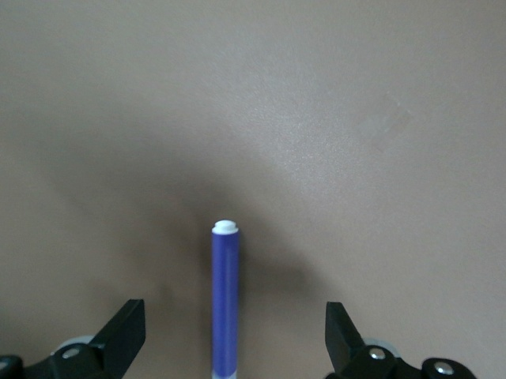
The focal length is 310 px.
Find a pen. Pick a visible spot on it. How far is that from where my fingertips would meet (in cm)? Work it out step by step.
Where the fingertips would meet: pixel (236, 308), depth ≈ 16.4 cm
Pen: pixel (225, 303), depth ≈ 17.3 cm
Ahead = object depth - fingertip depth = 17.3 - 16.4 = 0.9 cm
Right of the fingertips ≈ -0.6 cm
Down from the fingertips ≈ 0.0 cm
Distance = √(ahead² + right² + down²) = √(0.9² + (-0.6)² + 0.0²) = 1.1 cm
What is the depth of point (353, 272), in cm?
18.1
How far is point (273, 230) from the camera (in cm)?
17.6
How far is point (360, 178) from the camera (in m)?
0.173
